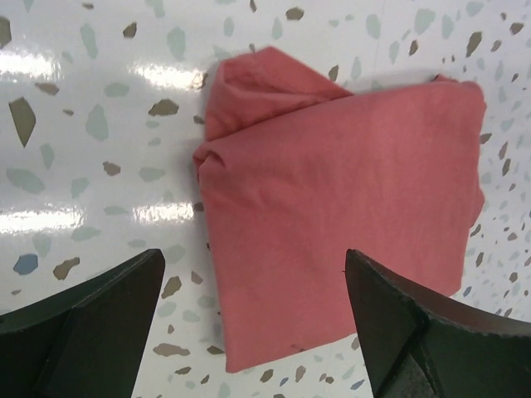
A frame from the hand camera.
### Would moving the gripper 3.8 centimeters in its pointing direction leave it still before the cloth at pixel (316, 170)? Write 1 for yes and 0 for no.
1

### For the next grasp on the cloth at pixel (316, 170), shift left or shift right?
right

